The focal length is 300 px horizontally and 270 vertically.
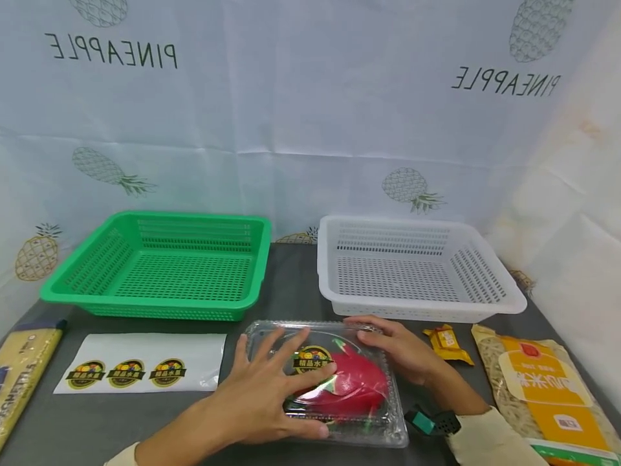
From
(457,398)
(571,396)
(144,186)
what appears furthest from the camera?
(144,186)

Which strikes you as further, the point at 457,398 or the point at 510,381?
the point at 510,381

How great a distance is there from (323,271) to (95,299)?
388mm

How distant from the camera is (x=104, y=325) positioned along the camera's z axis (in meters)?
0.52

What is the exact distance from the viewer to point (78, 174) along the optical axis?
60.2cm

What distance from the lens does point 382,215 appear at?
0.69 meters

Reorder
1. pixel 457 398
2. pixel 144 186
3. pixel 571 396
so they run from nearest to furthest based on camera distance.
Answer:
pixel 457 398
pixel 571 396
pixel 144 186

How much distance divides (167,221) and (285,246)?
0.28m

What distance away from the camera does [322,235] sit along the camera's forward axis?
61.7cm

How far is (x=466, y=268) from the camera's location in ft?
2.14

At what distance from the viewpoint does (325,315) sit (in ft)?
1.89

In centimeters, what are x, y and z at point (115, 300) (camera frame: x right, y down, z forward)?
(-32.5, 12.5, 48.6)

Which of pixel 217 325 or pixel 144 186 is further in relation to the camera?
pixel 144 186

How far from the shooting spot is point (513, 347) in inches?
20.30

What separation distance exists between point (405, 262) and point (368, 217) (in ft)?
0.49

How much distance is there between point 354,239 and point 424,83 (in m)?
0.37

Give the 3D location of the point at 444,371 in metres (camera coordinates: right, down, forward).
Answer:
(0.178, 0.204, 0.402)

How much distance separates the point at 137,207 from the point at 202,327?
34.5cm

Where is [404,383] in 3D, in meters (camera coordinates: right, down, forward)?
(0.136, 0.243, 0.437)

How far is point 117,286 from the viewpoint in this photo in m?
0.59

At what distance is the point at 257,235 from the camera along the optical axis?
0.62 metres

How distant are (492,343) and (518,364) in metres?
0.05

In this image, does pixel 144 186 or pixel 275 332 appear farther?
pixel 144 186
